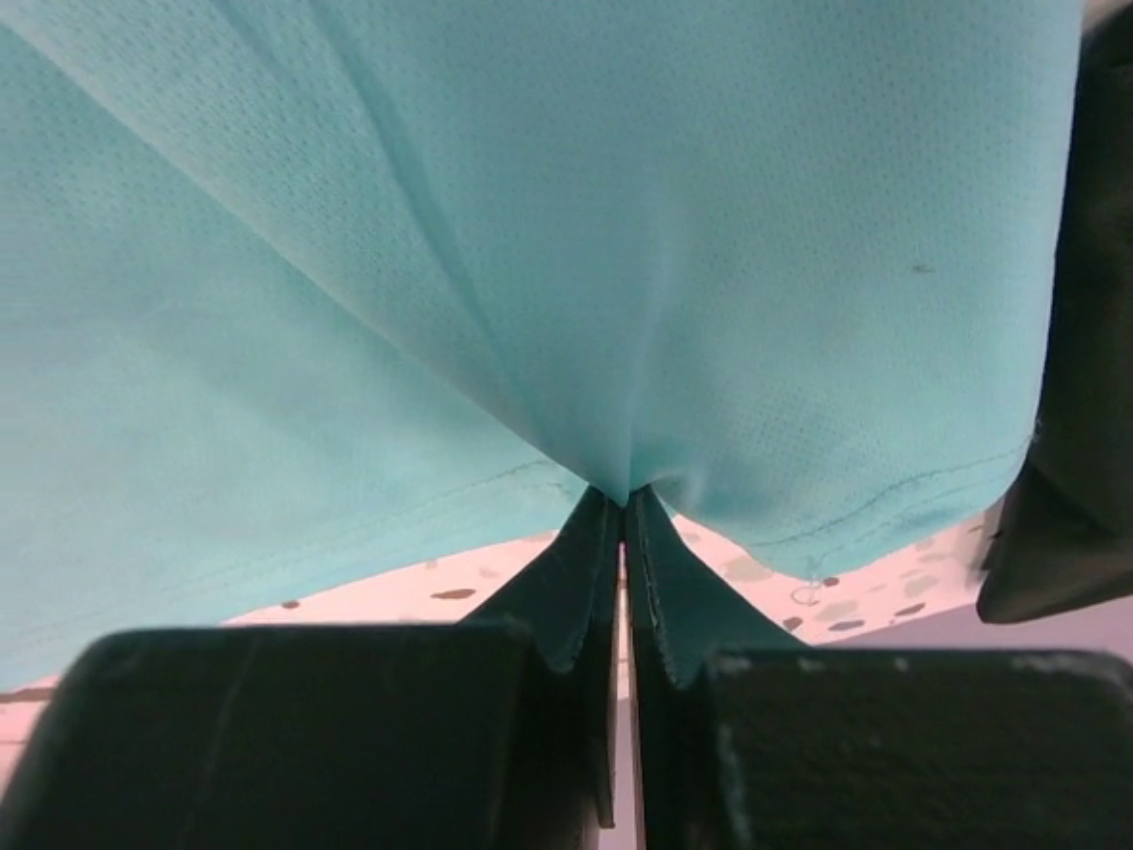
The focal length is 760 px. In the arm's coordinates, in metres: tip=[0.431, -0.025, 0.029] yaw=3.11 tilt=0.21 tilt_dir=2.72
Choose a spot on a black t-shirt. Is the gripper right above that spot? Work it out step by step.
Black t-shirt: at (1132, 313)
Going straight down, the gripper lands at: (607, 425)
Gap right in the image ≈ 0.088 m
Gap up in the image ≈ 0.038 m
Image right, in the arm's axes = (cos(yaw), sin(yaw)) = (cos(3.11), sin(3.11)) = (-1.000, 0.032)
Image up, in the arm's axes = (-sin(yaw), cos(yaw)) = (-0.032, -1.000)
Move = gap right × image right + gap up × image up = 0.088 × (-1.000, 0.032) + 0.038 × (-0.032, -1.000) = (-0.089, -0.035) m
New position = tip + move = (0.431, -0.025) + (-0.089, -0.035) = (0.342, -0.060) m
Distance to move = √((-0.089)² + (-0.035)²) = 0.096 m
Lined up (within 0.02 m)? 0.096 ≥ 0.02, so no
